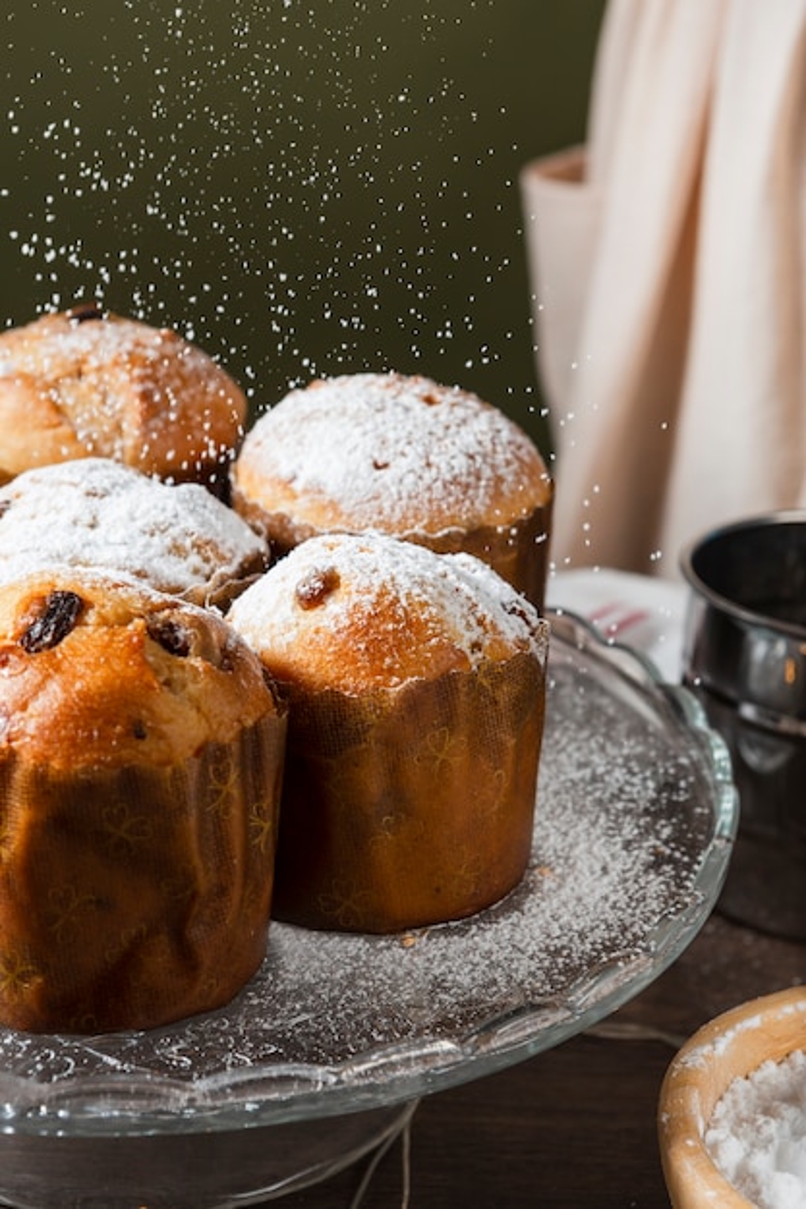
object length the baked bread top at x=379, y=615 ... 0.075 meters
true length of the golden-brown panettone at x=399, y=731 ... 0.092 meters
